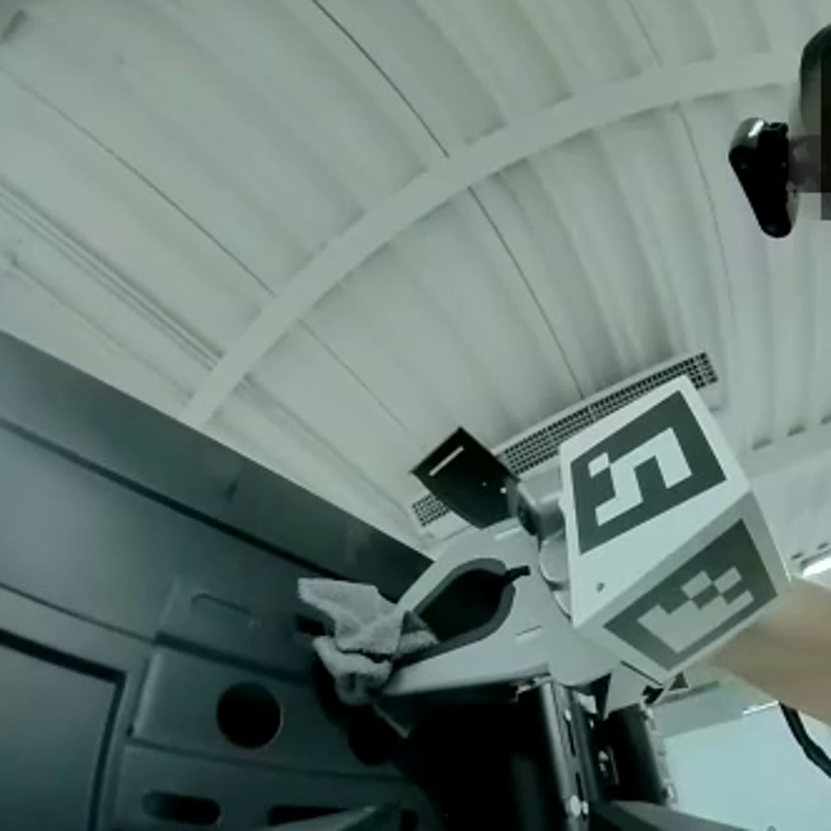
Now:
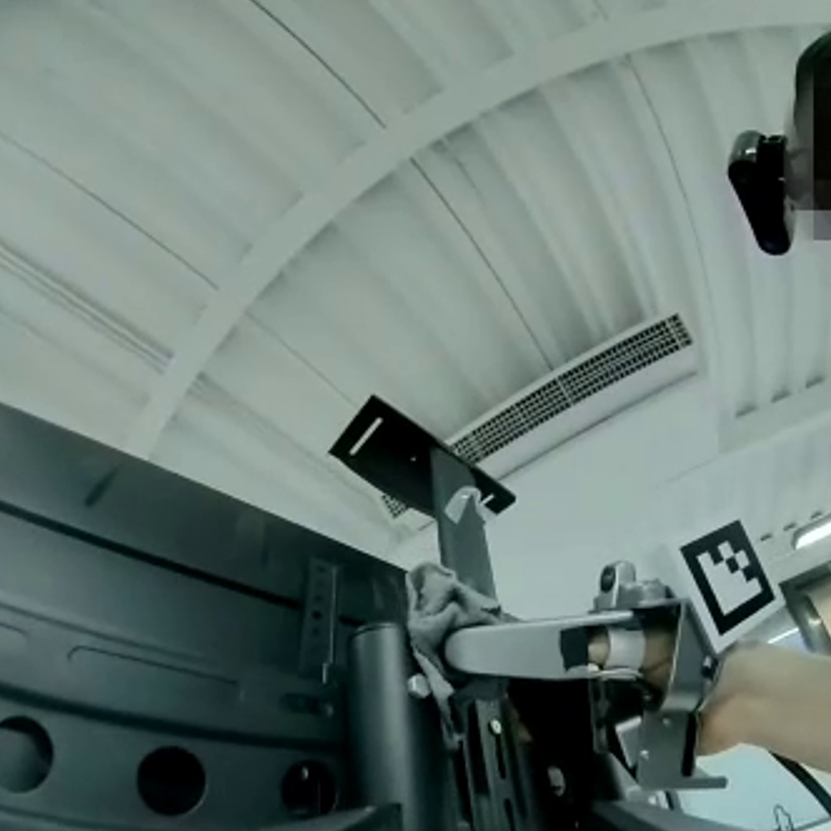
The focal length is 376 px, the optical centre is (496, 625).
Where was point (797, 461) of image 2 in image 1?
[808, 493]
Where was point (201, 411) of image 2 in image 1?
[243, 410]
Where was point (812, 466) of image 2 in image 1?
[822, 499]
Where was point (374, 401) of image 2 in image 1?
[460, 433]
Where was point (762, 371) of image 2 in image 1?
[779, 406]
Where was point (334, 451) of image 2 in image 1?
[415, 471]
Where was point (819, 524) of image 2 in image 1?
[826, 555]
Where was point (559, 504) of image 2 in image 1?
hidden
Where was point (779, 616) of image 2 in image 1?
hidden
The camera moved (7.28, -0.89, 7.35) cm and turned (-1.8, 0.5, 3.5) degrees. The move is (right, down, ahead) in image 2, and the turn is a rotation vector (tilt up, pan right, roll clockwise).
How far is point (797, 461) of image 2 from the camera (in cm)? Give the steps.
Match in image 1: (808, 493)
Lens distortion: too large to triangulate
Depth: about 208.1 cm
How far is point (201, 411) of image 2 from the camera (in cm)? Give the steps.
Match in image 1: (243, 410)
Lens distortion: too large to triangulate
Depth: about 120.3 cm
